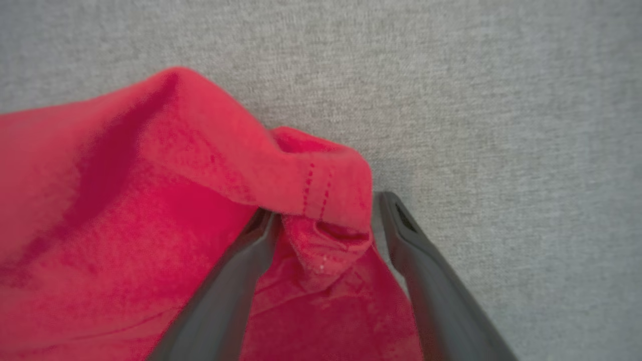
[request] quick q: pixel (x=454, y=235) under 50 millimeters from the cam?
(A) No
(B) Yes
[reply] A
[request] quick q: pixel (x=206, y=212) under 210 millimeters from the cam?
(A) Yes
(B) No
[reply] A
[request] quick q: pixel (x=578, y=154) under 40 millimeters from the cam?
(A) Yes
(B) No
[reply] B
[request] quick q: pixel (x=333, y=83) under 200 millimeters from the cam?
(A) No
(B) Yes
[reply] B
